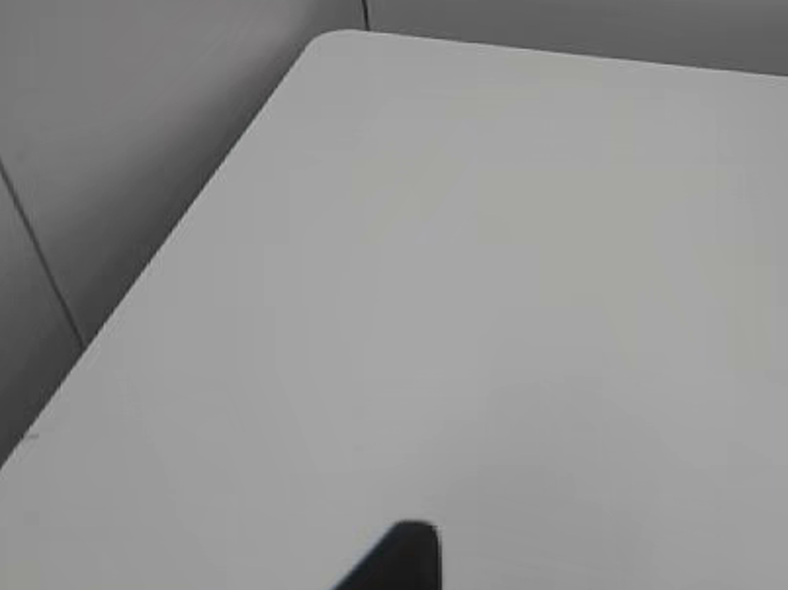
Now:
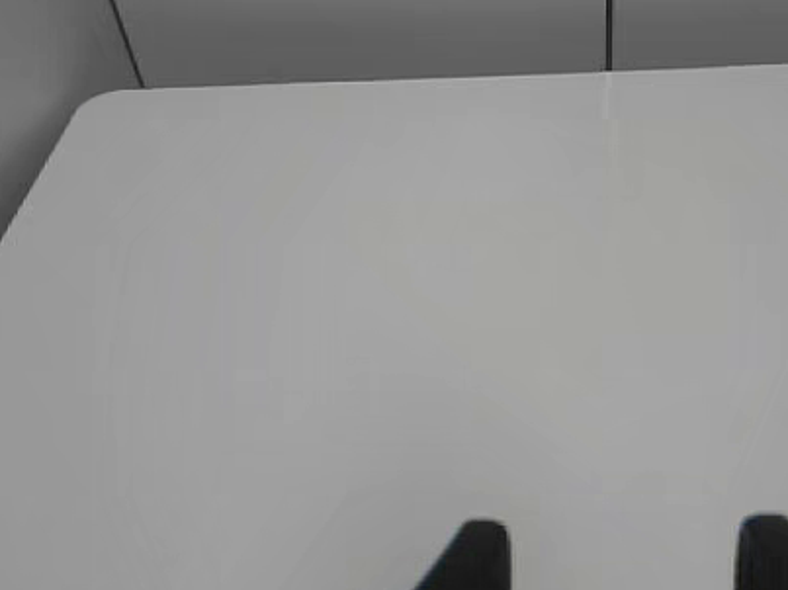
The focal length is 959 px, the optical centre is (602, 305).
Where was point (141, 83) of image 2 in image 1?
[364, 25]
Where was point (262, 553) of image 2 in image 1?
[425, 492]
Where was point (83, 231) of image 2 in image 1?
[300, 158]
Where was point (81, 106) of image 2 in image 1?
[312, 41]
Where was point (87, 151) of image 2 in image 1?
[312, 83]
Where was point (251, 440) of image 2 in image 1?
[427, 382]
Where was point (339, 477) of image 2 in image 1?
[503, 434]
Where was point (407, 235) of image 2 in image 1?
[596, 210]
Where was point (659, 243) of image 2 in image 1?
out of view
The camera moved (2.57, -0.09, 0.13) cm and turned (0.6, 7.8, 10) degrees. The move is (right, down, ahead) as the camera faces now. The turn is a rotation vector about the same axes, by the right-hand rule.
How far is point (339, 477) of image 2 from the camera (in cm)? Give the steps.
Same point in image 1: (503, 434)
Lens distortion: small
Without the rotation = (503, 434) rotated by (-0.6, -7.8, -10) degrees = (394, 474)
Shift in x = 394 - 339 = 55 px
Pixels from centre = 394 - 602 = -208 px
Depth = (focal length * move right - pixels from centre * move ahead) / shift = (959 * 2.57 - (-208) * 0.13) / 55 = (2464.63 - (-27.04)) / 55 = 2491.67 / 55 = 45.3 cm
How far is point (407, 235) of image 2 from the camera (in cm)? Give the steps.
Same point in image 1: (596, 210)
Lens distortion: small
Without the rotation = (596, 210) rotated by (-0.6, -7.8, -10) degrees = (449, 233)
Shift in x = 449 - 407 = 42 px
Pixels from centre = 449 - 602 = -153 px
Depth = (focal length * move right - pixels from centre * move ahead) / shift = (959 * 2.57 - (-153) * 0.13) / 42 = (2464.63 - (-19.89)) / 42 = 2484.52 / 42 = 59.2 cm
